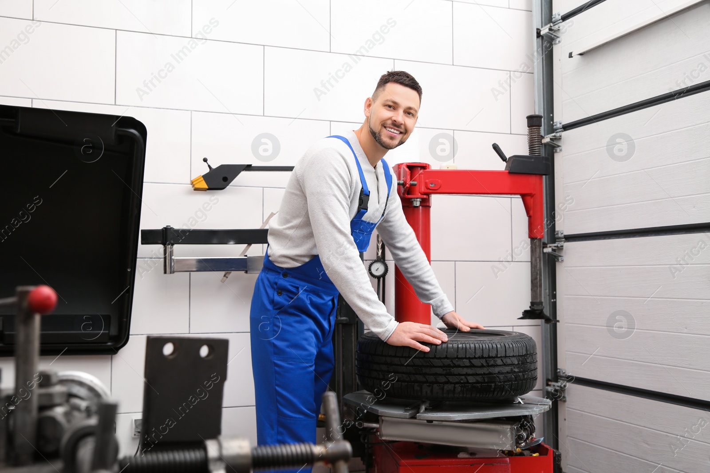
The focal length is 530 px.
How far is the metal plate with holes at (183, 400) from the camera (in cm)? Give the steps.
Edges: (182, 336), (182, 449)
Real size ≈ 11.7 cm
Size in the image = 449 - 336 = 113 px
Depth = focal length · real size / size in the image = 530 · 11.7 / 113 = 54.9 cm
